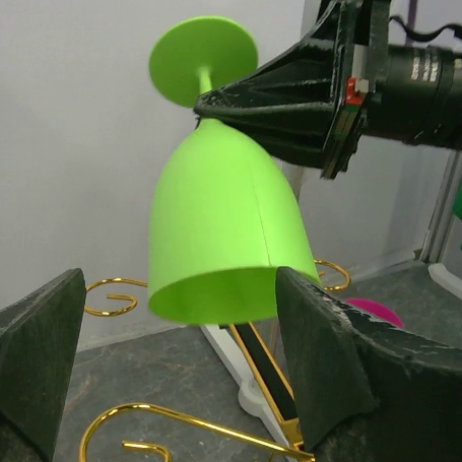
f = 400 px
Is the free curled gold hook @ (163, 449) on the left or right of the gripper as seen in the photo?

left

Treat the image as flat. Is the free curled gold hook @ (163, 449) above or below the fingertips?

below

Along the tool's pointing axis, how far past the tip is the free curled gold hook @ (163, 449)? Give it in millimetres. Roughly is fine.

19mm

